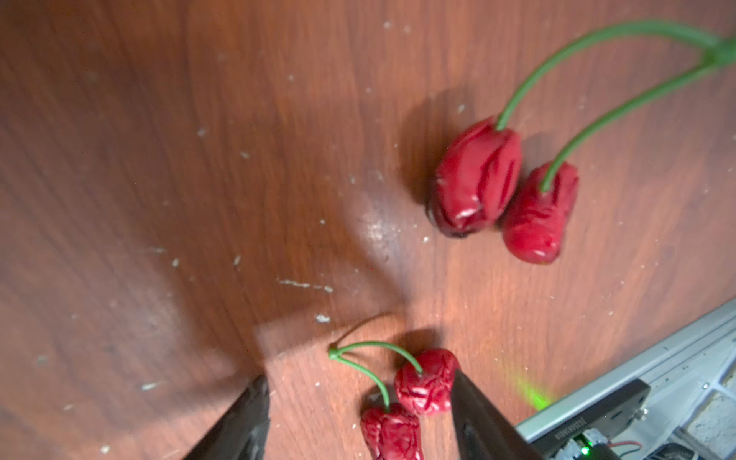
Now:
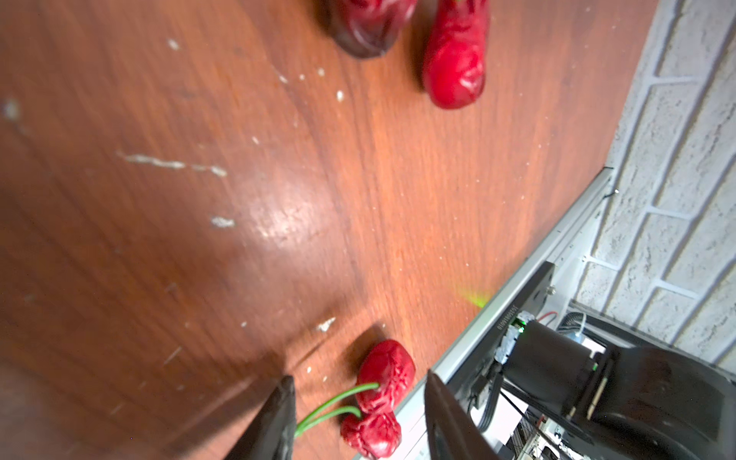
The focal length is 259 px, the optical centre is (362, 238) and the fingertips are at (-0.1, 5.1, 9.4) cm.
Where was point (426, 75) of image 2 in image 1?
[504, 229]
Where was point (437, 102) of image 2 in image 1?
[512, 252]
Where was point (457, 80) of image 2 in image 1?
[532, 249]
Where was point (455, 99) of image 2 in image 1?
[528, 258]
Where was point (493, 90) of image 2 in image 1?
[583, 221]
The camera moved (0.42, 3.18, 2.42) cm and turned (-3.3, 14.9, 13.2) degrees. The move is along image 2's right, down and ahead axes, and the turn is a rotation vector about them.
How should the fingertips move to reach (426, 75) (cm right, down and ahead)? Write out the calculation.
Same point in image 1: (504, 229)
Lens distortion: small
With the camera's turn undone = (504, 229) rotated by (3.3, -14.9, -13.2) degrees = (420, 194)
Shift in y = 194 - 75 = 119 px
Pixels from centre = 194 - 238 = -44 px
Depth = (focal length × move down - pixels from centre × move ahead) / shift = (259 × 3.18 - (-44) × 2.42) / 119 = (823.62 - (-106.48)) / 119 = 930.1 / 119 = 7.8 cm
Right of the camera ≈ 1.9 cm
Down from the camera ≈ -4.6 cm
From the fingertips = (right, down, depth) - fingertips = (1.9, -4.6, 7.8) - (-0.1, 5.1, 9.4) = (2.0, -9.7, -1.6) cm
Between the fingers? no
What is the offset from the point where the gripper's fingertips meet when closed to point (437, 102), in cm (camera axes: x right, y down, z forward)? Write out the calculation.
Same point in image 1: (512, 252)
Lens distortion: small, but non-square pixels can throw off triangulation
Estimated depth ≈ 8.4 cm
Right of the camera ≈ 2.5 cm
Down from the camera ≈ -4.1 cm
From the fingertips = (right, down, depth) - fingertips = (2.5, -4.1, 8.4) - (-0.1, 5.1, 9.4) = (2.6, -9.2, -1.0) cm
Between the fingers? no
